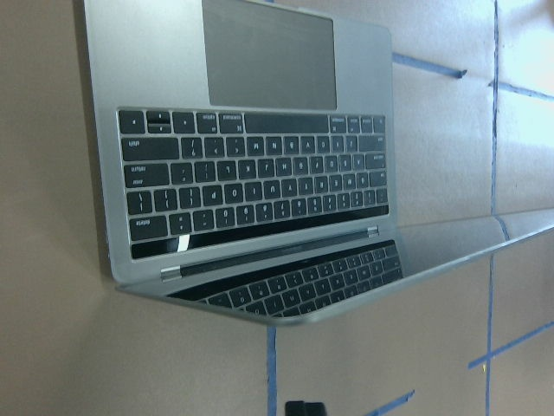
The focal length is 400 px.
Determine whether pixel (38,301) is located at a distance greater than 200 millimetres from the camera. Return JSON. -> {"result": true}
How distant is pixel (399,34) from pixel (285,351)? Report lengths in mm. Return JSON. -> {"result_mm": 363}
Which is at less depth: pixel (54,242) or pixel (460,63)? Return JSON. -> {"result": "pixel (54,242)"}
